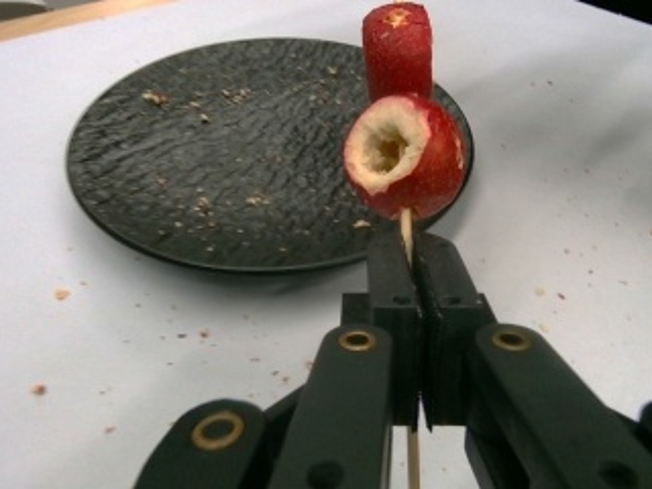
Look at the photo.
Query: Depth estimate for the fruit seen at column 406, row 168, please. Answer in inches. No need to be exact. Leave out the unit.
Result: 4
Query: How wide do my fingers need to spread to hold the fruit seen at column 406, row 168? Answer in inches. No need to be exact. Leave out the unit.
Result: 1
Query: How far is the dark round plate from me, looking through this camera? Answer in inches. No need to be exact. Leave out the unit.
Result: 9
